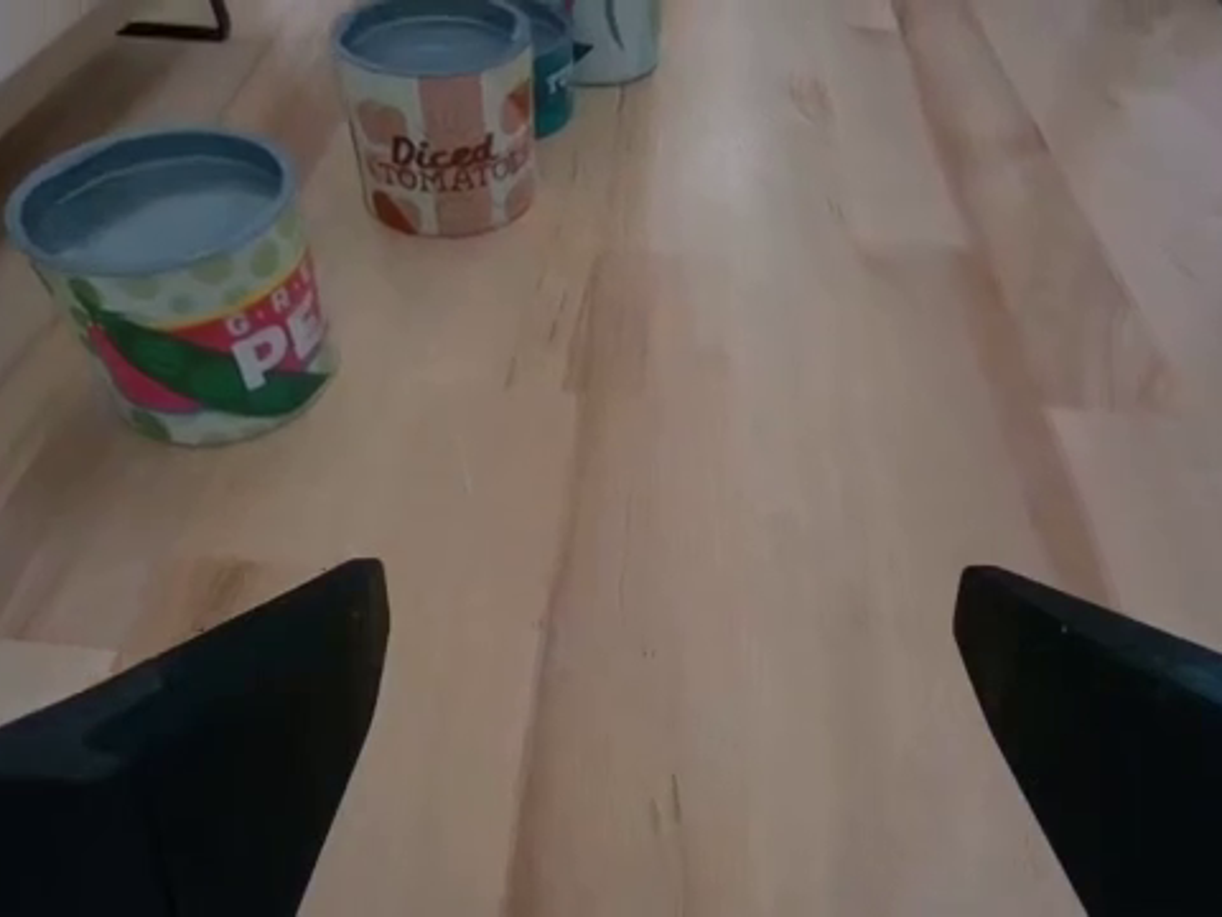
In the real world, how long is the can at (156, 230)?
83 mm
Give me the depth of the can at (156, 230).
205 mm
